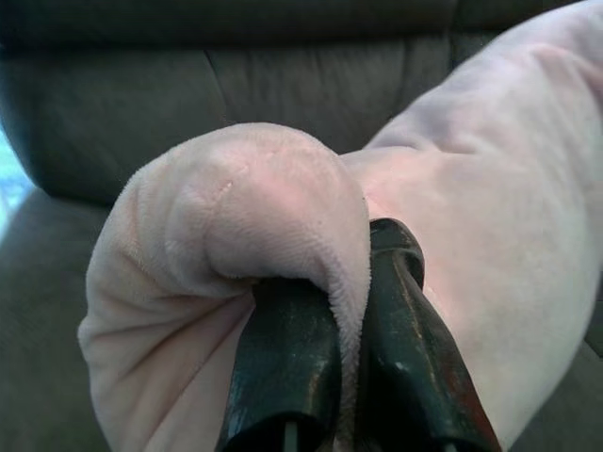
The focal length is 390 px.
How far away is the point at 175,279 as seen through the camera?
0.078 metres

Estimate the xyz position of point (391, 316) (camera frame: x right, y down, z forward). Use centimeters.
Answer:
(1.3, 1.4, 5.8)

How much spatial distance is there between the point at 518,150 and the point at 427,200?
0.243 feet

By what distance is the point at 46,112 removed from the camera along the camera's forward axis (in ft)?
1.533

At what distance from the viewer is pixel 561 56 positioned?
219 millimetres

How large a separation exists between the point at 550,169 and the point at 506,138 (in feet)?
0.086

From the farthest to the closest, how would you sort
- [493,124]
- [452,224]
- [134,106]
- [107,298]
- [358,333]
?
[134,106], [493,124], [452,224], [107,298], [358,333]

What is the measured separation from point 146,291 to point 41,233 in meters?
0.499

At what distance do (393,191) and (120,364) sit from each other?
0.097 meters

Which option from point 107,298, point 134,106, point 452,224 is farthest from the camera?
point 134,106

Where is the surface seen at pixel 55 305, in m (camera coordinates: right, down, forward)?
(-0.259, 0.086, 0.395)

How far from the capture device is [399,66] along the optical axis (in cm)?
62.1

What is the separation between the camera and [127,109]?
1.593 ft

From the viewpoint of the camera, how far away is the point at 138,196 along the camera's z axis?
0.083 m

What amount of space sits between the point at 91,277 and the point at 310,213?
67 millimetres

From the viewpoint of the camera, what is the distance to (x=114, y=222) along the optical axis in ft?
0.284

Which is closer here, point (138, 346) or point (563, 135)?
point (138, 346)

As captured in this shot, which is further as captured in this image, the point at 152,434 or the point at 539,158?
the point at 539,158

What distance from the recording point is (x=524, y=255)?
135mm

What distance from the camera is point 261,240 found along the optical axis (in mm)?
61

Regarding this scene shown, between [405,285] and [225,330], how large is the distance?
5.9 cm

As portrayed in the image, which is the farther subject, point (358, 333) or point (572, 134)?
point (572, 134)

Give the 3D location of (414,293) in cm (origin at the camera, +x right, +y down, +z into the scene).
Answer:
(1.8, 1.1, 6.2)
